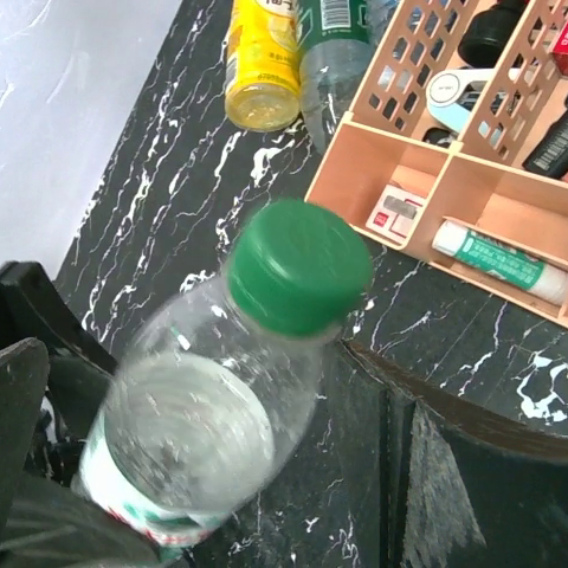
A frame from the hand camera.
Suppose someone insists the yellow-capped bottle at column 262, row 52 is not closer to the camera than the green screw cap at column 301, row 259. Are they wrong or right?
right

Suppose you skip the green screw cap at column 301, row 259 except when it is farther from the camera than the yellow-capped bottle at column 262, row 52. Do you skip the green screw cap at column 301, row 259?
yes

